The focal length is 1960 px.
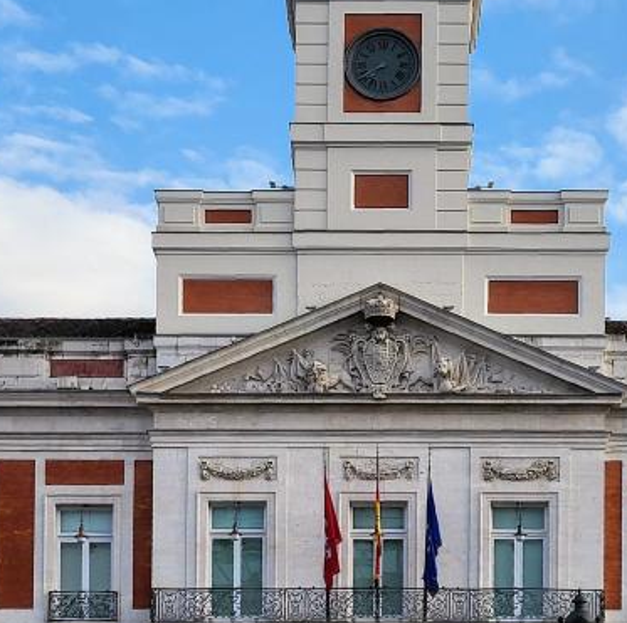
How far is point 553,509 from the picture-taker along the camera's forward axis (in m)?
39.2

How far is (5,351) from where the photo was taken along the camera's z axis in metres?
40.5

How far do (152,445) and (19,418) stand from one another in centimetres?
288

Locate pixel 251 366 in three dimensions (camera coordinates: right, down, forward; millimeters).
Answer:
(-1250, 1115, 39510)

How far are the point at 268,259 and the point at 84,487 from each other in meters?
6.01

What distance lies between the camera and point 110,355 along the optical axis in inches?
1597

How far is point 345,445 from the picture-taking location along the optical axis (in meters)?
39.5

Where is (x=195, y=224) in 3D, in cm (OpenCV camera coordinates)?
(-242, -180, 4036)

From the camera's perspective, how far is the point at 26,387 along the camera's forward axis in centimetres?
4039

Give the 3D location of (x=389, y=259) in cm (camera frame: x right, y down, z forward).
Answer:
(157, -108, 4043)

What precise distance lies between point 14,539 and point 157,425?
12.5 feet

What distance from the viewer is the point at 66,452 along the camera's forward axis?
133 ft

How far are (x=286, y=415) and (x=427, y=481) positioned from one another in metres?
3.13

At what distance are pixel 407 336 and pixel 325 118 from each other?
16.9 feet

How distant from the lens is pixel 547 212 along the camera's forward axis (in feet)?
132

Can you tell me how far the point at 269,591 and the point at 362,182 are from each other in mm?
8667

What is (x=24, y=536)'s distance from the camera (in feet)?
132

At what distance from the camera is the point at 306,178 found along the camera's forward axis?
40713mm
